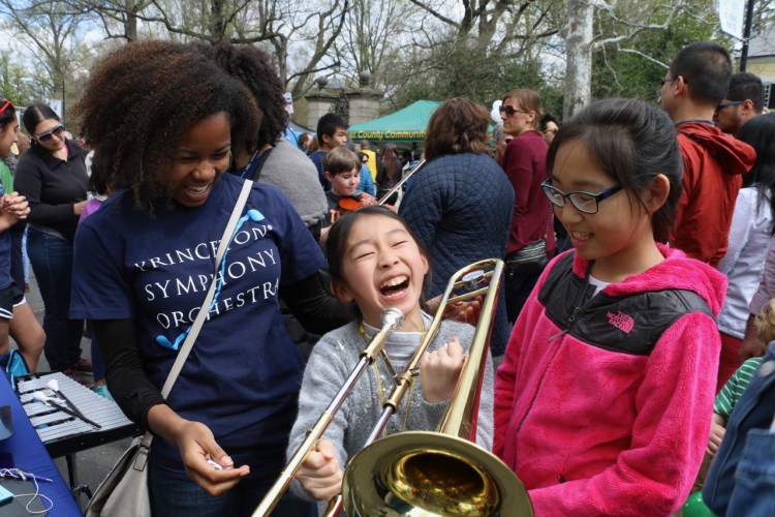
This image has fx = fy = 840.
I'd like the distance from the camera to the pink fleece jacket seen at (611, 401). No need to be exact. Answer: ~1.2 m
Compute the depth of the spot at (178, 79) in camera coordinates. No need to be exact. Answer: ~1.3 m
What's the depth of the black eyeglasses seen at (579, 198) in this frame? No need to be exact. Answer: ~1.2 m
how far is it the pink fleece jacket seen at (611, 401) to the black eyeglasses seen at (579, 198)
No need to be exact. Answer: ~0.3 m
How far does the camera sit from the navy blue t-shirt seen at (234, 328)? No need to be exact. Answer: ~1.4 m
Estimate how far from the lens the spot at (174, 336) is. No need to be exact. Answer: ~1.4 m
